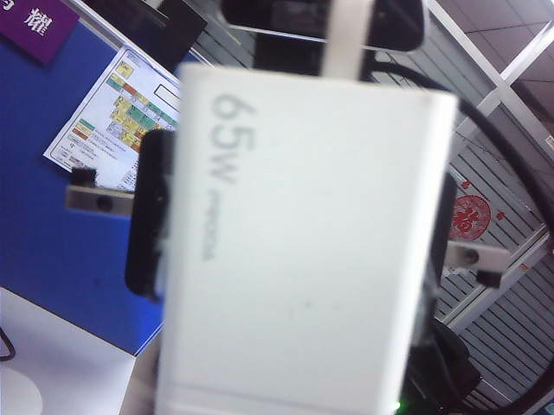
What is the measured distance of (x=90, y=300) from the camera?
27.04 inches

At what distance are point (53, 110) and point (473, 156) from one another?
1719 mm

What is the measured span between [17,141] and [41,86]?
9.4 centimetres

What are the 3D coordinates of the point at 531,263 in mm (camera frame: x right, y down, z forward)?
(1198, 267, 1919)

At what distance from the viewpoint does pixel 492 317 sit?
6.642ft

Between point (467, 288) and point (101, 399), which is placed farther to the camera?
point (467, 288)

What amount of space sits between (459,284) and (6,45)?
2022 millimetres

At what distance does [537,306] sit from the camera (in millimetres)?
1995

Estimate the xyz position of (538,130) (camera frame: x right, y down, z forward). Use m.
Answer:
(1.121, -0.342, 1.740)

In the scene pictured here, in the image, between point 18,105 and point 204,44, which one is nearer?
point 18,105

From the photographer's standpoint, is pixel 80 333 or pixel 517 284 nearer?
pixel 80 333

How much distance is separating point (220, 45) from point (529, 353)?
2169 mm

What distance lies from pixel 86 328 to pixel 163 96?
427 millimetres

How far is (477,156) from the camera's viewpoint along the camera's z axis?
180.6cm

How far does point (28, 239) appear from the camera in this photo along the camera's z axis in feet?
2.109

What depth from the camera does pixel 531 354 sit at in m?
2.079

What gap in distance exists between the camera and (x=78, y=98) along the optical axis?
0.581m

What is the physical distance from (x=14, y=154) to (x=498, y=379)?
2412 mm

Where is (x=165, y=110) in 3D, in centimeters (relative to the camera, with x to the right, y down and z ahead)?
(-17.9, -14.9, 59.6)

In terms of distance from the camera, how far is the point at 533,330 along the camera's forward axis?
2036 mm

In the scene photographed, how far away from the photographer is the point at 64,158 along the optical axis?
0.602 meters
